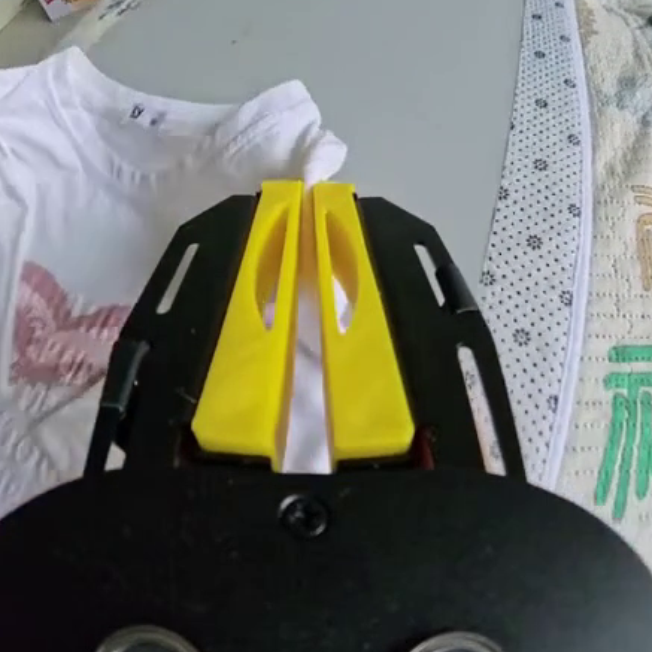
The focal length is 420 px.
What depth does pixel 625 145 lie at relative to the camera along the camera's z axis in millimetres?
332

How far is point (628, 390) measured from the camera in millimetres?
282

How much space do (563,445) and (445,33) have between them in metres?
0.431

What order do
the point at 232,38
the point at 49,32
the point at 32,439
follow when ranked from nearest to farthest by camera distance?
the point at 32,439 < the point at 232,38 < the point at 49,32

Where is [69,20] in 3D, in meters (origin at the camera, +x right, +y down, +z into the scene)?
(-1.325, -1.438, 1.469)

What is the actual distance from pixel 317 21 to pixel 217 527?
0.532m

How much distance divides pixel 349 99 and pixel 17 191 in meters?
0.365

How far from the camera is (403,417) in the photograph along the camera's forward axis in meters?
0.070

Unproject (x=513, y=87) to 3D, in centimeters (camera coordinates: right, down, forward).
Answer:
(20.0, -23.0, 35.7)

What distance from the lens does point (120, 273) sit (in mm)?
335

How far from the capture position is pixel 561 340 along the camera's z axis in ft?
0.969

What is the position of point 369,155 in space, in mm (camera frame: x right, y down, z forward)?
(40, -147, 348)

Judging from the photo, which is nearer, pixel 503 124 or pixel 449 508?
pixel 449 508

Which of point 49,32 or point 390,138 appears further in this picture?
point 49,32

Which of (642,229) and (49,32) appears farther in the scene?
(49,32)

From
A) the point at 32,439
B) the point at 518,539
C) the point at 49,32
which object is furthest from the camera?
the point at 49,32

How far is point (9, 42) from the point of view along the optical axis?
149.7cm

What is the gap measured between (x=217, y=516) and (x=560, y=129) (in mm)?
427

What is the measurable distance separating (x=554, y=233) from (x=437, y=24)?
0.956ft

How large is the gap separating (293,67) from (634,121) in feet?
1.252

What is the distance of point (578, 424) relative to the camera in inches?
11.10

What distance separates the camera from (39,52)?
141.8 cm

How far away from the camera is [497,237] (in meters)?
0.318
